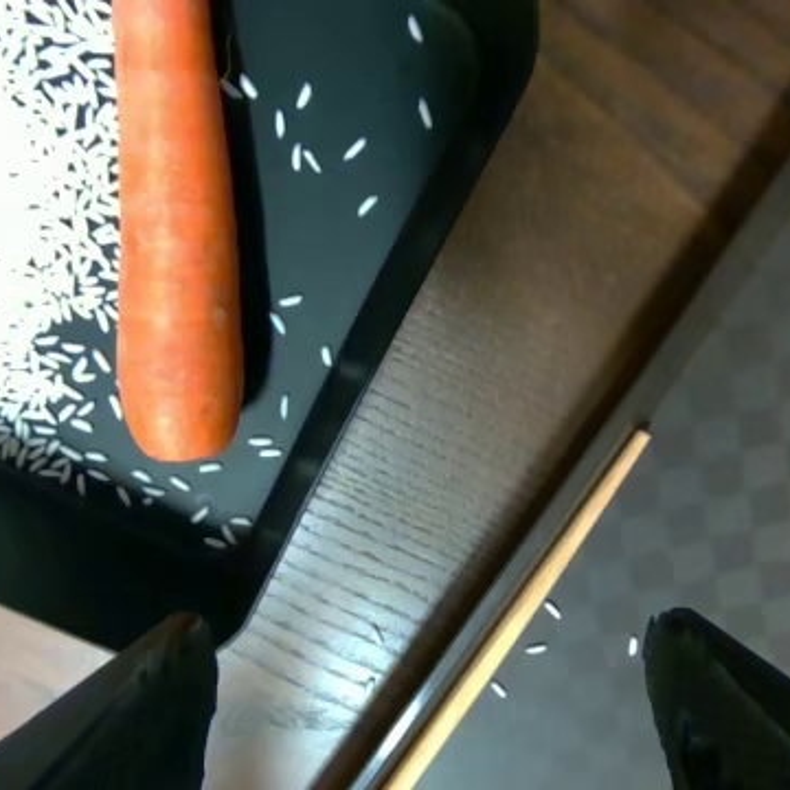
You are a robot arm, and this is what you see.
> sideways + vertical offset from gripper axis to the carrot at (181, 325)
Report lengths in mm.
Adjust 59 mm to the left and 13 mm up.
> Along the line the hand is pointing, how far ahead of the fingertips does the carrot lie in mm?
The carrot: 87 mm.
> Determine whether the gripper is lined up with the black tray at (93, 562) to a tolerance of 50 mm. True or false?
false
> How far in the gripper's pointing direction does the black tray at (93, 562) lie beyond the fingertips in mm?
84 mm ahead.
